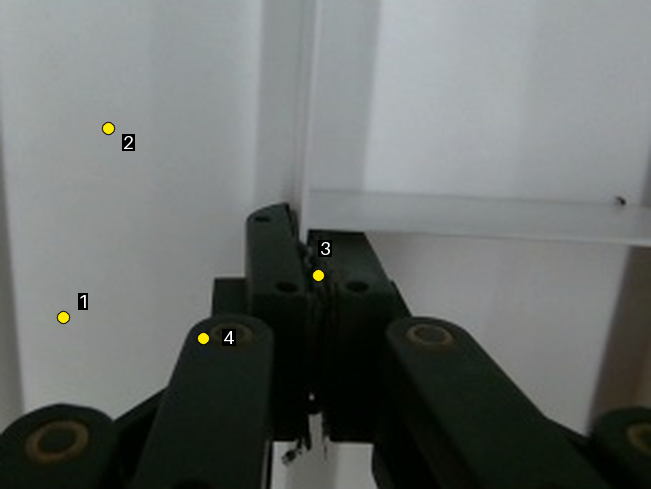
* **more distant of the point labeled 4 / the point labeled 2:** the point labeled 2
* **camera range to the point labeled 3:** 9 cm
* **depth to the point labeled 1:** 17 cm
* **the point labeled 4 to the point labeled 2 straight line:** 10 cm
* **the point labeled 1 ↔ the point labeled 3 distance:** 11 cm
